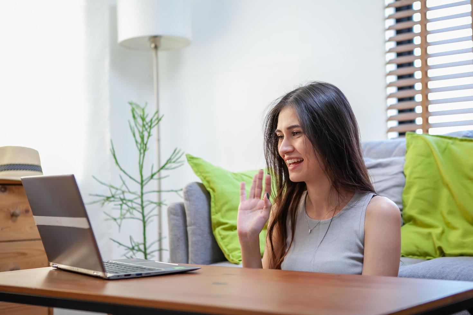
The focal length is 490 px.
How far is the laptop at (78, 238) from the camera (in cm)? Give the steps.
Opposite edges: (21, 178), (198, 269)
True span ≈ 41.4 cm
Span in pixels = √((198 - 21)² + (269 - 178)²) = 199 px
Distance = focal length · true span / span in pixels = 490 · 41.4 / 199 = 101.9 cm
